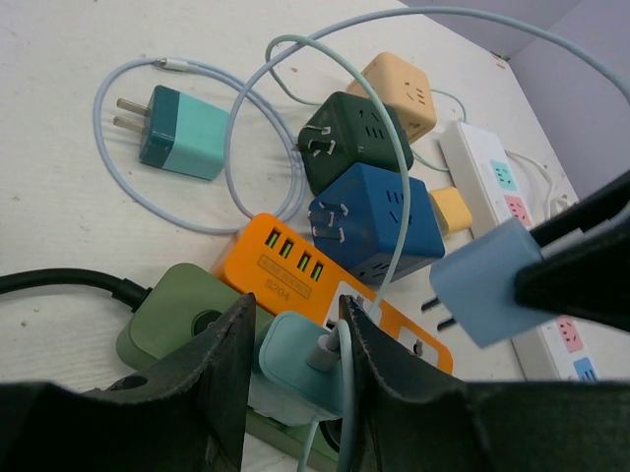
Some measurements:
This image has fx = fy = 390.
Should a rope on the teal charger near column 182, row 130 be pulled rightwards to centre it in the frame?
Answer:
yes
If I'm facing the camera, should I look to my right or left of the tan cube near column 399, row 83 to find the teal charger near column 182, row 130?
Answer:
right
